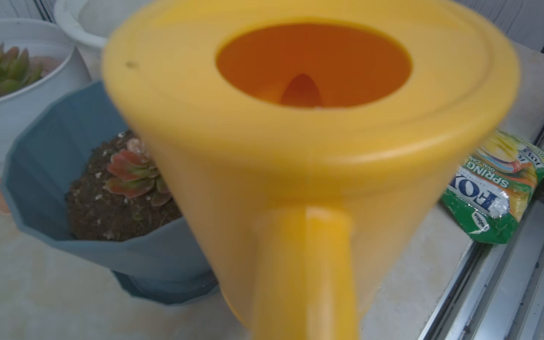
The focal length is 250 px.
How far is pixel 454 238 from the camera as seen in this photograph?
251 mm

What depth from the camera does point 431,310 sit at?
0.699ft

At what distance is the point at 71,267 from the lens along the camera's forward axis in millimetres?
238

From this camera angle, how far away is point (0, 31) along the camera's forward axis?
0.250m

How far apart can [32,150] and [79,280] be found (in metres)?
0.119

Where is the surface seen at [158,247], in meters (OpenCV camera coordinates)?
(-0.062, 0.040, 0.139)

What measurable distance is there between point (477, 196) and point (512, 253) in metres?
0.064

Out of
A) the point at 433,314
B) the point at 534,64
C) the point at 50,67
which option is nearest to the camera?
the point at 433,314

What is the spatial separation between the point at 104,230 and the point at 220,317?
11.4 cm

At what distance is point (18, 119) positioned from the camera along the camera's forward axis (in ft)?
0.655

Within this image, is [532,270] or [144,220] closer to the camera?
[144,220]

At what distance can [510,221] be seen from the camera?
0.792ft

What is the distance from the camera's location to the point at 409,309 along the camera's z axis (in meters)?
0.213

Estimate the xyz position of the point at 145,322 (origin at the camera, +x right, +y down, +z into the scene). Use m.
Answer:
(-0.106, 0.120, 0.211)

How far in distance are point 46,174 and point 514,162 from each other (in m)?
0.444

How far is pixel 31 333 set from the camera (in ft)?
0.685

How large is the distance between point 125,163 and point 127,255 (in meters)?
0.059

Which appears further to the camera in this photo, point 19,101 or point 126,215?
point 19,101

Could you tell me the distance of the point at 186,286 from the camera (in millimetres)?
216

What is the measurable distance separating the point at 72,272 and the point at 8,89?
0.488ft

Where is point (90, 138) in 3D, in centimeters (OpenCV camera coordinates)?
(-13.3, -2.1, 19.5)

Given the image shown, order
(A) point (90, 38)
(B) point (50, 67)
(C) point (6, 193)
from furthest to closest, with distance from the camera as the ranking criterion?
1. (B) point (50, 67)
2. (A) point (90, 38)
3. (C) point (6, 193)

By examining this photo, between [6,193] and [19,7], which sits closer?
[6,193]
